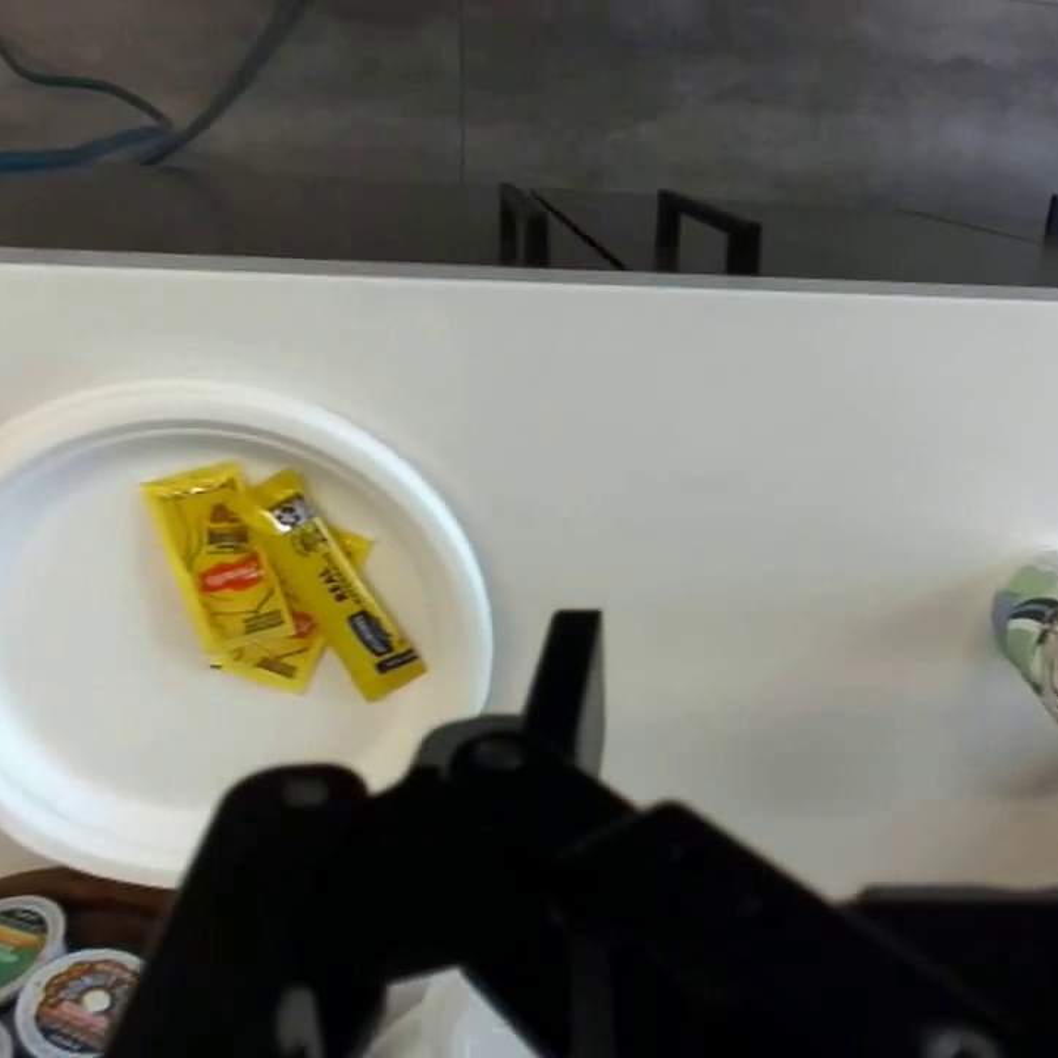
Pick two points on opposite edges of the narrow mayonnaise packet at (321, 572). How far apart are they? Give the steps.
Real size: about 10.5 cm
Opposite edges: (262, 484), (398, 687)
Size in the image = sqrt((398 - 262)^2 + (687 - 484)^2) = 244 px
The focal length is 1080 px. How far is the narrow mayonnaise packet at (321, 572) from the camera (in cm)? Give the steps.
Distance = focal length * real size / size in the image = 1080 * 10.5 / 244 = 46.5 cm
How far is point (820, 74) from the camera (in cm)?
130.3
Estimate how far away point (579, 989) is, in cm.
9.7
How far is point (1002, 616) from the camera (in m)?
0.52
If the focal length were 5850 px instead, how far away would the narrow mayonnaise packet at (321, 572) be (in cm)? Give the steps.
Distance = focal length * real size / size in the image = 5850 * 10.5 / 244 = 251.7 cm
